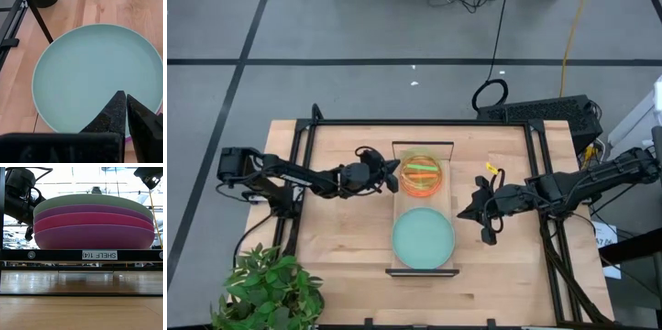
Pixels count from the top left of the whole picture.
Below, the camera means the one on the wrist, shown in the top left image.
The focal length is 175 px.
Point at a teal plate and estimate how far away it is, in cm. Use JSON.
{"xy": [97, 79], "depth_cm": 28.0}
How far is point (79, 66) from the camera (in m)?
0.29
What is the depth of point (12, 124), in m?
0.33
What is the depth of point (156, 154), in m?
0.06
